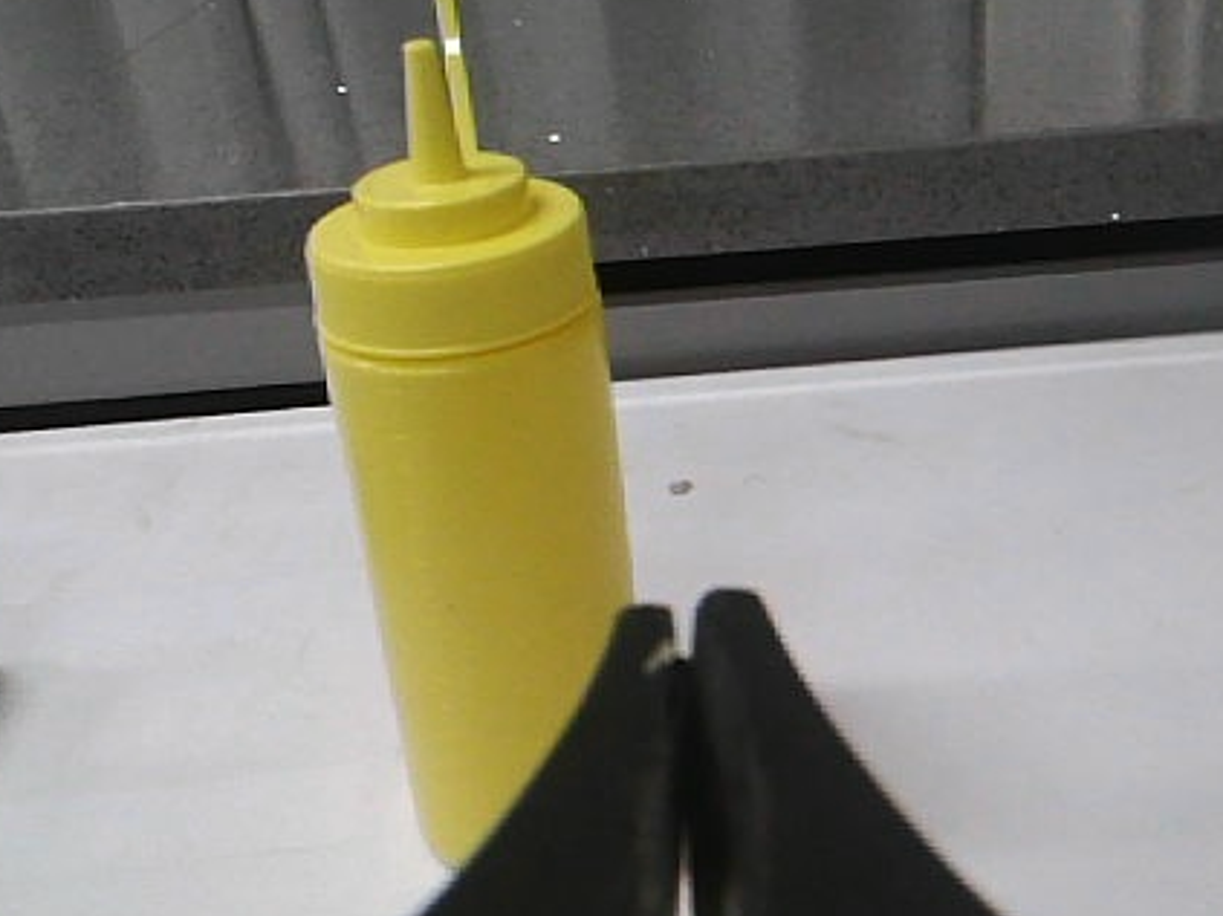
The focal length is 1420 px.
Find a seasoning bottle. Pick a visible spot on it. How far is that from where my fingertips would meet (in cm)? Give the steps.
Where the fingertips would meet: at (724, 706), depth ≈ 11.7 cm
Seasoning bottle: at (472, 495), depth ≈ 30.6 cm
Forward = object depth - fingertip depth = 30.6 - 11.7 = 18.9 cm
Right of the fingertips ≈ -4.9 cm
Down from the fingertips ≈ 0.7 cm
Distance = √(forward² + right² + down²) = √(18.9² + (-4.9)² + 0.7²) = 19.5 cm
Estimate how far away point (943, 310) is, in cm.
60.7
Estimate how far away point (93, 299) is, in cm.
58.9
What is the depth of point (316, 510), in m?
0.523
